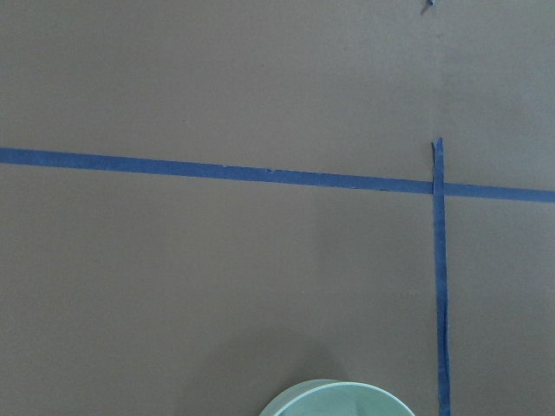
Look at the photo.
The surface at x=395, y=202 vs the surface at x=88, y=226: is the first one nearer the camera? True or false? false
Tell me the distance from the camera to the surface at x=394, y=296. 11.7 inches
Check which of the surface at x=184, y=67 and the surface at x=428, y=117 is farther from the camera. the surface at x=428, y=117
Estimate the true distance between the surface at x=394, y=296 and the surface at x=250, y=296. 4.2 inches
